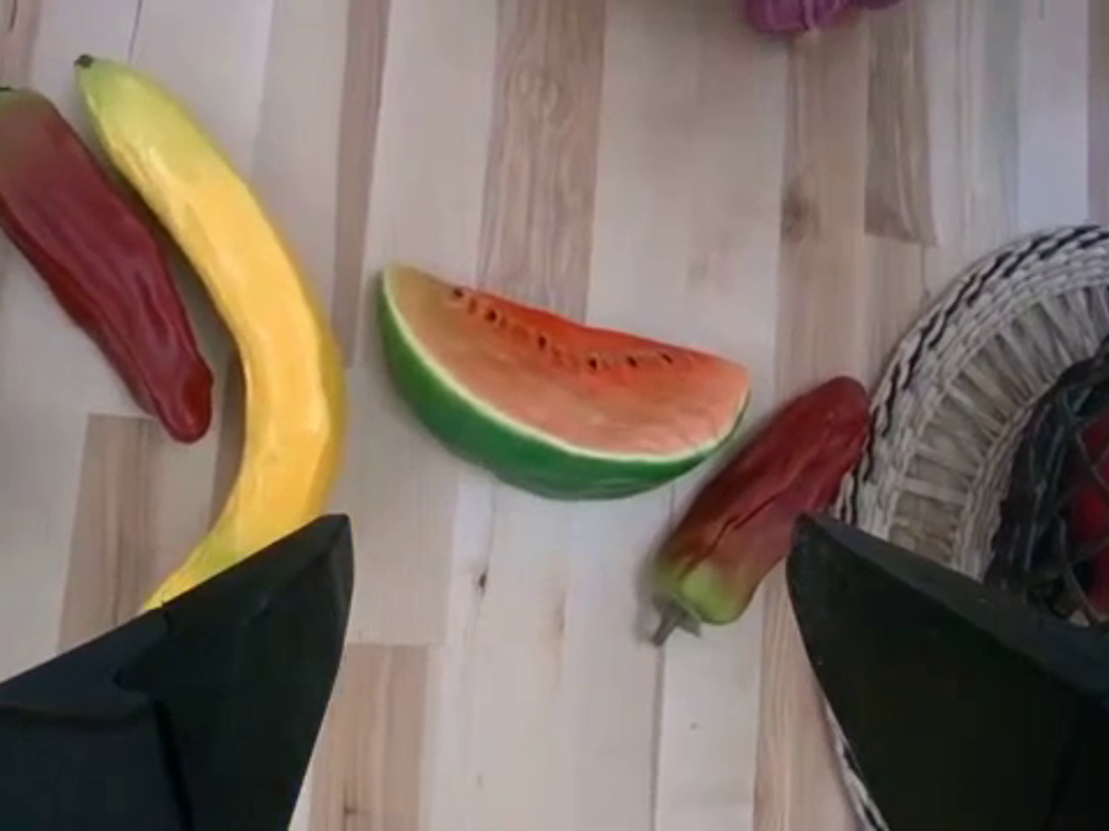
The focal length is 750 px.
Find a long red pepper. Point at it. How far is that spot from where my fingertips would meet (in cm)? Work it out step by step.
Where the fingertips would meet: at (572, 547), depth ≈ 10.9 cm
Long red pepper: at (70, 222), depth ≈ 23.7 cm
Ahead = object depth - fingertip depth = 23.7 - 10.9 = 12.8 cm
Right of the fingertips ≈ -14.8 cm
Down from the fingertips ≈ -8.1 cm
Total distance = √(ahead² + right² + down²) = √(12.8² + (-14.8)² + (-8.1)²) = 21.2 cm
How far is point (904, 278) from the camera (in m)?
0.344
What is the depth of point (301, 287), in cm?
24.7
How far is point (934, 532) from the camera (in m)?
0.331
